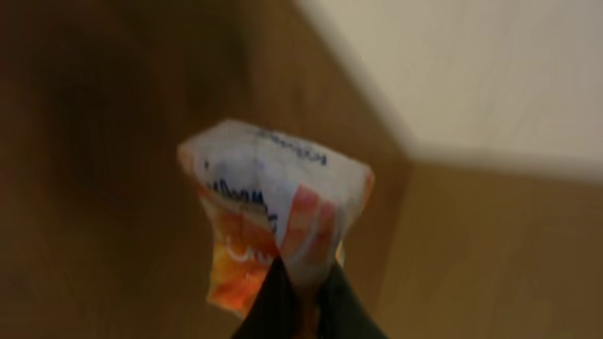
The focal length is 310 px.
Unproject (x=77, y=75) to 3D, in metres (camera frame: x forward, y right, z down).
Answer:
(0.144, -0.105, -0.044)

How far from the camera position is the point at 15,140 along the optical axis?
131mm

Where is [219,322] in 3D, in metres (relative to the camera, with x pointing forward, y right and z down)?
(0.252, -0.066, 0.128)

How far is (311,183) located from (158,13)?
0.150 m

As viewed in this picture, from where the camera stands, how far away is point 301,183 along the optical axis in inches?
3.10

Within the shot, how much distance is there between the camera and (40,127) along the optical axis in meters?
0.137

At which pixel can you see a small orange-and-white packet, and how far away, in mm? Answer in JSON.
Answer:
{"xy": [273, 212], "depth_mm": 80}

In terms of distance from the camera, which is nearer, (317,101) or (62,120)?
(62,120)

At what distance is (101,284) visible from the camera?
17.1 cm

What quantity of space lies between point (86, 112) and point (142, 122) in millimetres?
29

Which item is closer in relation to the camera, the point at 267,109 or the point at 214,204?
the point at 214,204

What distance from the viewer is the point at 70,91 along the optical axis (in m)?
0.143

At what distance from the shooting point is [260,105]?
9.81 inches

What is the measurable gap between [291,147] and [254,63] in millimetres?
165

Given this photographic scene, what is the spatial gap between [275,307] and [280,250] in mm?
15

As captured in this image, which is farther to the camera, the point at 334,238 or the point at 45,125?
the point at 45,125

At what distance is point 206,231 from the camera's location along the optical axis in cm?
22.7

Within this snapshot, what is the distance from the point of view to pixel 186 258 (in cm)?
21.6
